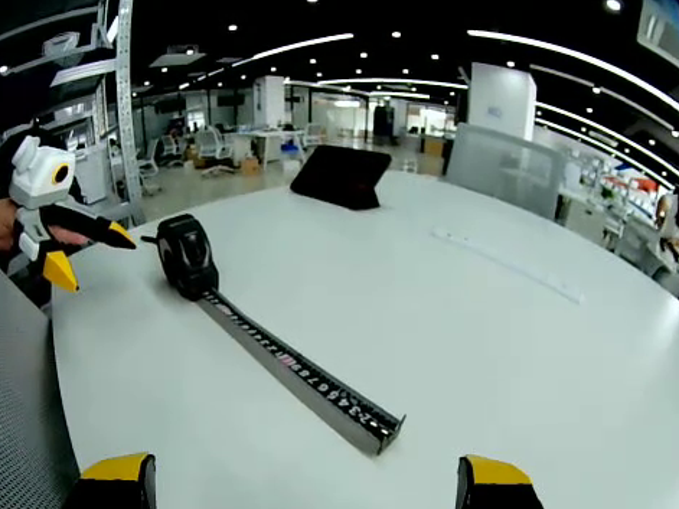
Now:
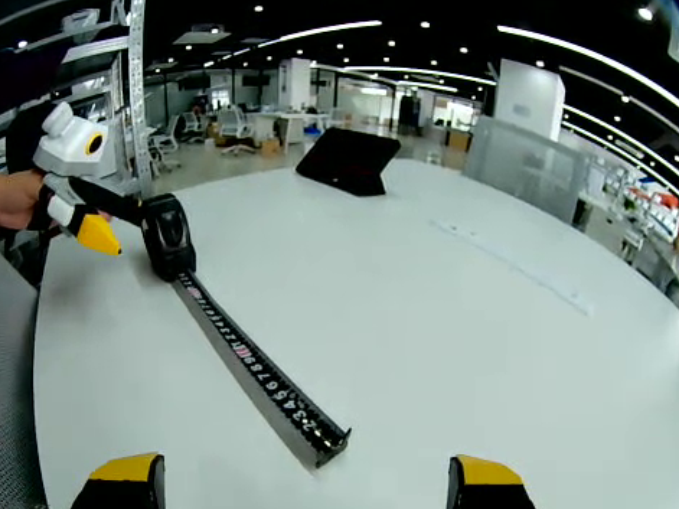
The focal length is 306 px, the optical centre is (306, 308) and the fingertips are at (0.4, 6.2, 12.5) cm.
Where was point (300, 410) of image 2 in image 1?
[354, 406]
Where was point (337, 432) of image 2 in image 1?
[391, 421]
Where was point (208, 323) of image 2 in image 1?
[245, 337]
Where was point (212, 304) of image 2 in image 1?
[245, 319]
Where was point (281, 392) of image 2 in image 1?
[333, 393]
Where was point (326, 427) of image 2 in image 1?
[381, 418]
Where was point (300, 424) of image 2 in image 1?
[357, 418]
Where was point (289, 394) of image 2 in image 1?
[340, 393]
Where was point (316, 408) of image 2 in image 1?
[369, 403]
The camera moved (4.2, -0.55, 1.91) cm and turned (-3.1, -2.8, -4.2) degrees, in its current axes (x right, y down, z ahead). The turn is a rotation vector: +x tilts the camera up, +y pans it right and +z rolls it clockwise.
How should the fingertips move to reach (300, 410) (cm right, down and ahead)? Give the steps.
Same point in image 1: (354, 406)
Lens distortion: small
Corrected for the turn = (354, 406) rotated by (3.1, 2.8, 4.2) degrees = (362, 393)
Shift in x = 362 − 300 = 62 px
Pixels from centre = 362 − 306 = 56 px
Depth = (focal length × move right − pixels from centre × move ahead) ÷ shift = (306 × 4.2 − 56 × 1.91) ÷ 62 = (1285.2 − 106.96) ÷ 62 = 1178.24 ÷ 62 = 19.0 cm
Right of the camera ≈ -0.4 cm
Down from the camera ≈ 6.6 cm
From the fingertips = (right, down, depth) − fingertips = (-0.4, 6.6, 19.0) − (0.4, 6.2, 12.5) = (-0.8, 0.4, 6.5) cm
Between the fingers? no
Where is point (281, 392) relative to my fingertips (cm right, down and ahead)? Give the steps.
Same point in image 1: (333, 393)
Lens distortion: small
Corrected for the turn = (333, 393) rotated by (3.1, 2.8, 4.2) degrees = (342, 378)
Shift in x = 342 − 281 = 61 px
Pixels from centre = 342 − 306 = 36 px
Depth = (focal length × move right − pixels from centre × move ahead) ÷ shift = (306 × 4.2 − 36 × 1.91) ÷ 61 = (1285.2 − 68.76) ÷ 61 = 1216.44 ÷ 61 = 19.9 cm
Right of the camera ≈ -1.7 cm
Down from the camera ≈ 5.7 cm
From the fingertips = (right, down, depth) − fingertips = (-1.7, 5.7, 19.9) − (0.4, 6.2, 12.5) = (-2.1, -0.5, 7.4) cm
Between the fingers? no
